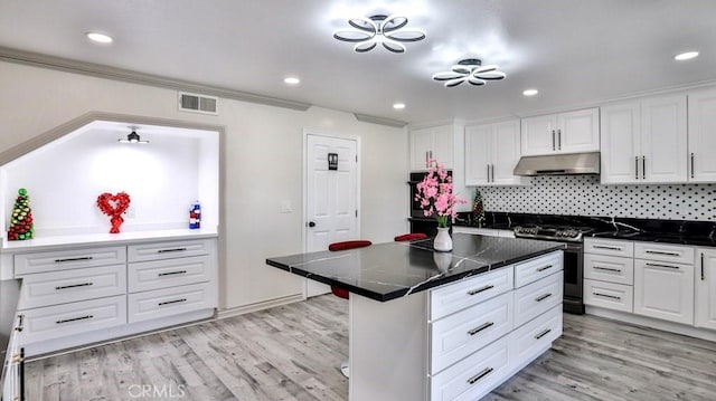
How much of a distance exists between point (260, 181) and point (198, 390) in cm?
224

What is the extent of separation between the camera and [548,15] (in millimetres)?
2227

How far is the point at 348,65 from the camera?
3.13m

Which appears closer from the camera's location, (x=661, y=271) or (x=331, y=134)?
(x=661, y=271)

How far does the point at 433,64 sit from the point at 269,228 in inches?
97.7

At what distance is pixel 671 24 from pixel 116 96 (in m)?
4.15

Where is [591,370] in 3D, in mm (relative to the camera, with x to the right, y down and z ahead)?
(1726, 1258, 2820)

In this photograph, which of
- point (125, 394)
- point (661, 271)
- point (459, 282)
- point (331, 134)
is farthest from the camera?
point (331, 134)

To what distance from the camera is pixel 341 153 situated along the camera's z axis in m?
5.00

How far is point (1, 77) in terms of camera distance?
284 cm

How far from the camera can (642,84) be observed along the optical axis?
3.61 meters

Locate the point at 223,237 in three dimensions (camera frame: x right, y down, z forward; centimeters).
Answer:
(-140, 38, 395)

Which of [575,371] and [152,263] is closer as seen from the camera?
[575,371]

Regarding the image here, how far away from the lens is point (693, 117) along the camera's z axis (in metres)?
3.65

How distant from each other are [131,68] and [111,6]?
1232mm

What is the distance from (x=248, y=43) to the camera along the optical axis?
8.79ft

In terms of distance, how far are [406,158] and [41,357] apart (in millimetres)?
4704

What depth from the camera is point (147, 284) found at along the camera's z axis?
350 cm

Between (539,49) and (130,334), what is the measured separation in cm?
417

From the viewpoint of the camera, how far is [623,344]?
3.32m

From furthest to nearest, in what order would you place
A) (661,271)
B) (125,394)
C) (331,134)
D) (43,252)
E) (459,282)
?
(331,134) → (661,271) → (43,252) → (125,394) → (459,282)

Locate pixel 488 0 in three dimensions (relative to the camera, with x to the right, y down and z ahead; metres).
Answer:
(0.71, -1.08, 2.06)

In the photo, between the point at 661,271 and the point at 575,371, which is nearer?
the point at 575,371
